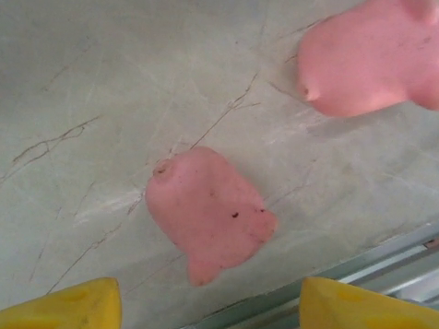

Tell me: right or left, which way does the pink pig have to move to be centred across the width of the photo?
Left
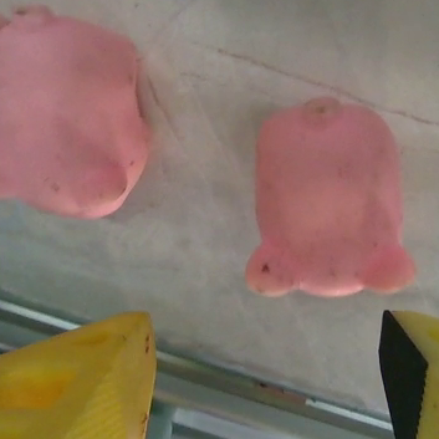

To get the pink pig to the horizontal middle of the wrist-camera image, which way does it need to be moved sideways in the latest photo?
Left
